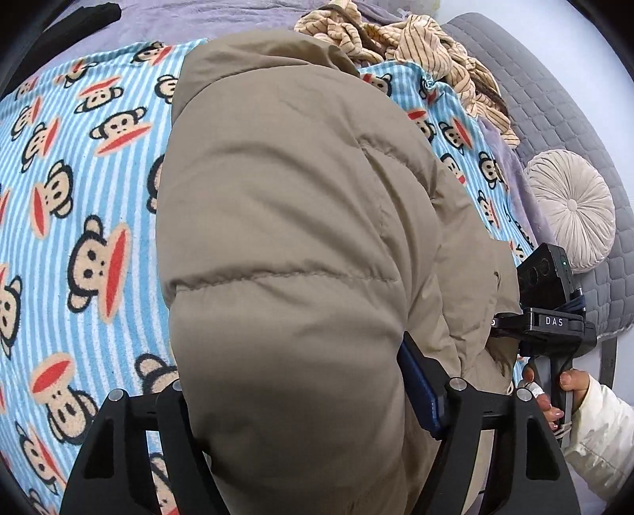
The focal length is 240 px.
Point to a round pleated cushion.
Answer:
(571,210)

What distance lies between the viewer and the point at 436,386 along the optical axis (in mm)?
72

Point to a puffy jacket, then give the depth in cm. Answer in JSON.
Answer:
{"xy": [285, 238], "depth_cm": 6.7}

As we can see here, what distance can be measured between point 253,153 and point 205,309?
0.050 m

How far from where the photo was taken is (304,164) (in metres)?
0.074

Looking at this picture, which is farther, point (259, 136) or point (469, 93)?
point (469, 93)

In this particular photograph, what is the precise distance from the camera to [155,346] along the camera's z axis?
0.155 meters

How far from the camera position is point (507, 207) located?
17.84 inches

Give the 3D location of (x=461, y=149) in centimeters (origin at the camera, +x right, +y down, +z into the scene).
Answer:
(31.5, -26.5, 42.3)

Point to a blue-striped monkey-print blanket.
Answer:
(79, 190)

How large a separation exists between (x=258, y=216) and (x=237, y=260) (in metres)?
0.014

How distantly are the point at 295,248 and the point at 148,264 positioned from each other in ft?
0.553

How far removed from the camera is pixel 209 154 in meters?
0.071

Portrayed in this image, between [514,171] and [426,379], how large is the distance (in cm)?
66.6

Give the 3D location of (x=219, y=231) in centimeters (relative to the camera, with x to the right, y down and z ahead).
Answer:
(-2.7, -1.1, 6.3)

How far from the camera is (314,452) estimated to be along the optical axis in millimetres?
62

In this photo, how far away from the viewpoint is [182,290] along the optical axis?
6.2 cm

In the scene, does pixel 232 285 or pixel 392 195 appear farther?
pixel 392 195

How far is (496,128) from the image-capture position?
0.452m

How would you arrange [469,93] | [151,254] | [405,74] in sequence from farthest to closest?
[469,93] → [405,74] → [151,254]
